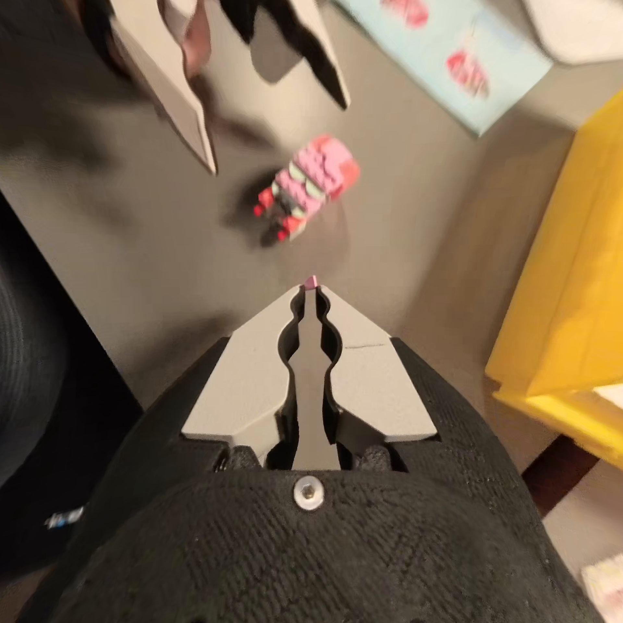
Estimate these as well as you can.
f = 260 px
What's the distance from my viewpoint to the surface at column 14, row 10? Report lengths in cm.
21.1 centimeters
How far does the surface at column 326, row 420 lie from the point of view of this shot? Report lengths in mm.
177 millimeters
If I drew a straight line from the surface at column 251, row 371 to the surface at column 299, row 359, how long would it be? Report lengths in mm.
113 millimeters
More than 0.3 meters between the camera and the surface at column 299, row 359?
no
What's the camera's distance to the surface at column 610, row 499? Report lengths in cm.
19.2 centimeters
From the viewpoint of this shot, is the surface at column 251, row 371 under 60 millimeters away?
no
